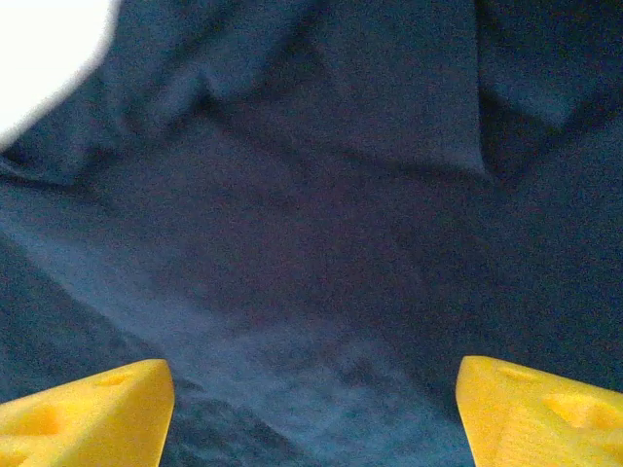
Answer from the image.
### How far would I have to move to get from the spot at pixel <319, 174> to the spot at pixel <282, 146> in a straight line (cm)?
2.7

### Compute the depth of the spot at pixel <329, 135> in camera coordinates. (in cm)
20.0

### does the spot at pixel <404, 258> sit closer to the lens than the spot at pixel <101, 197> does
Yes.

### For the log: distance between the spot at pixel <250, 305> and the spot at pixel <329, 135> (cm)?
11.2

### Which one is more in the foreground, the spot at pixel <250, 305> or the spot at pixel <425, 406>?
spot at pixel <425, 406>

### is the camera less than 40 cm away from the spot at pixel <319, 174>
Yes.

